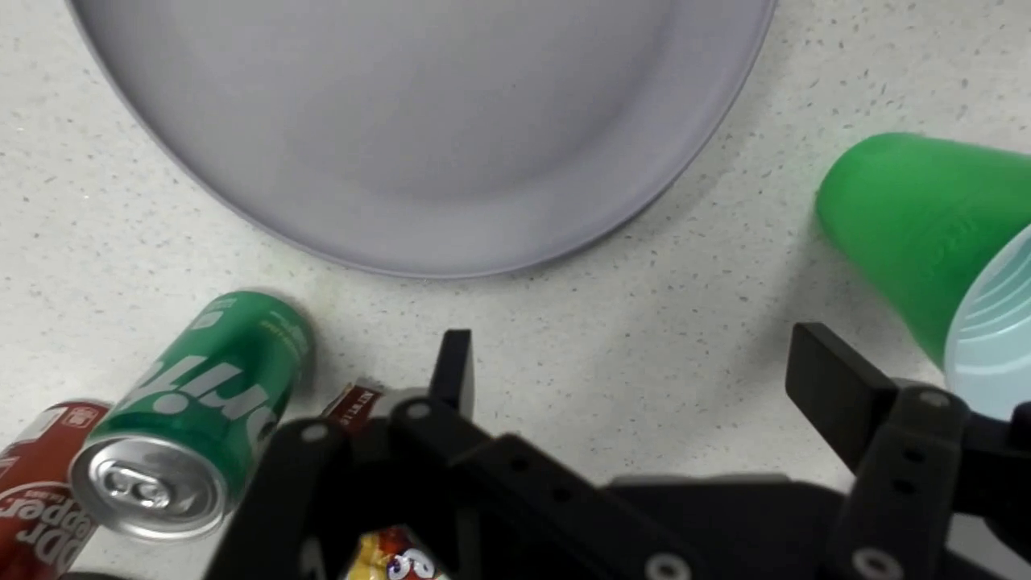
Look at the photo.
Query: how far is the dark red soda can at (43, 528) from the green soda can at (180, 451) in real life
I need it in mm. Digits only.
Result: 116
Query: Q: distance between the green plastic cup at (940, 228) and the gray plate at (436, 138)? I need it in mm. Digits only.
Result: 191
